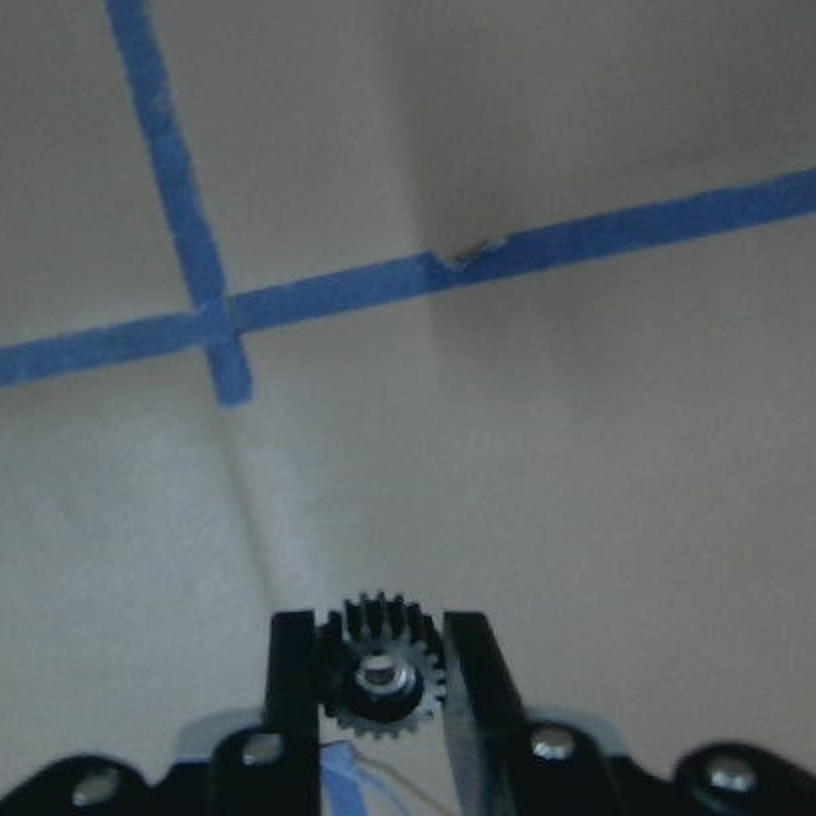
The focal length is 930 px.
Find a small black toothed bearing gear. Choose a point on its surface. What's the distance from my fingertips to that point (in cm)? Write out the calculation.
Where the fingertips would meet: pixel (378, 671), depth ≈ 16.0 cm
Small black toothed bearing gear: pixel (383, 647), depth ≈ 14.6 cm
Ahead = object depth - fingertip depth = 14.6 - 16.0 = -1.4 cm
Right of the fingertips ≈ 0.0 cm
Down from the fingertips ≈ -0.9 cm
Total distance = sqrt(ahead^2 + right^2 + down^2) = sqrt((-1.4)^2 + 0.0^2 + (-0.9)^2) = 1.7 cm
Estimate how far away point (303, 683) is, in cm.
13.0
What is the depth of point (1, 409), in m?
0.237
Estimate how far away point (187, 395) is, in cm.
23.1
